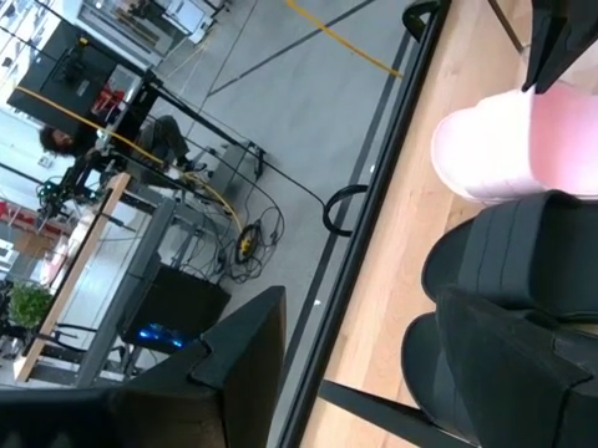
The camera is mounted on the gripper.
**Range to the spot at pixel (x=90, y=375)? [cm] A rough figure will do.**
239 centimetres

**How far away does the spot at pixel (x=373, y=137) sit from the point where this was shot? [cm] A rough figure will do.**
209 centimetres

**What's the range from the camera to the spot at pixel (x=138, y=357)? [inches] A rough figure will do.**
109 inches

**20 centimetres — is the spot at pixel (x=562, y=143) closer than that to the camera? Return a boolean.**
false

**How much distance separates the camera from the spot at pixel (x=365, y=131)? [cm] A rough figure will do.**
216 centimetres

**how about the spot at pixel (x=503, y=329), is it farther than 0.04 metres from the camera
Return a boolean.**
true

